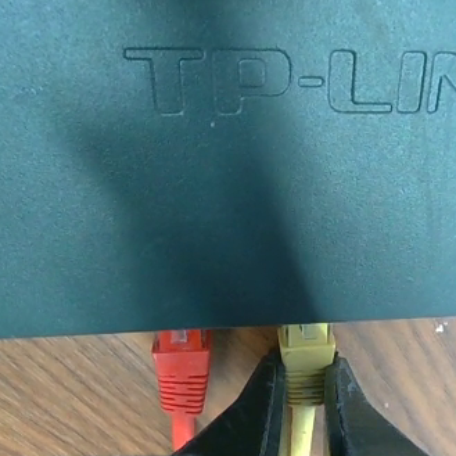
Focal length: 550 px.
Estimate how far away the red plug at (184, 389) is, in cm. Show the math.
Real span: about 1.1 cm
Edge pixels: (160, 389), (205, 389)
Span in the image = 205 - 160 = 45 px
Depth = focal length * real span / span in the image = 550 * 1.1 / 45 = 13.4 cm
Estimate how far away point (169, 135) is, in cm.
8.9
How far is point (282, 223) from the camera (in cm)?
10.0
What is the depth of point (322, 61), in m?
0.086
